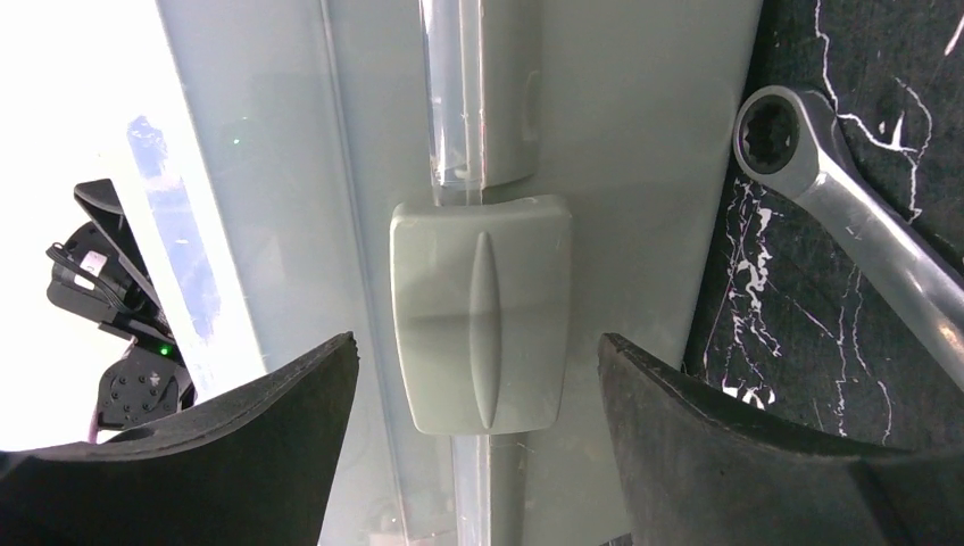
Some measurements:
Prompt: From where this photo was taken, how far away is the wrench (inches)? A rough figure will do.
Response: 6

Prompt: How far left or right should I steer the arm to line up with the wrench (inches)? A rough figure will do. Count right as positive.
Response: 4

